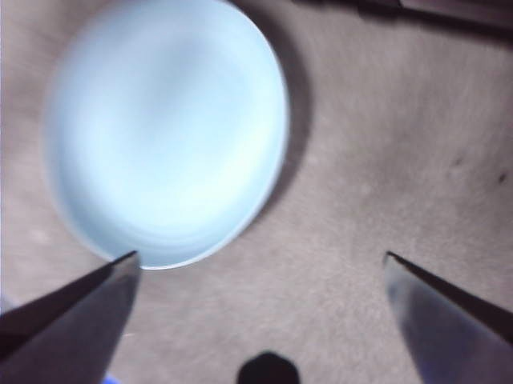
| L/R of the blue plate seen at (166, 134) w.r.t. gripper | left |
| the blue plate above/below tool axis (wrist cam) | 1.1 cm up |
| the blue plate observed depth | 28.7 cm |
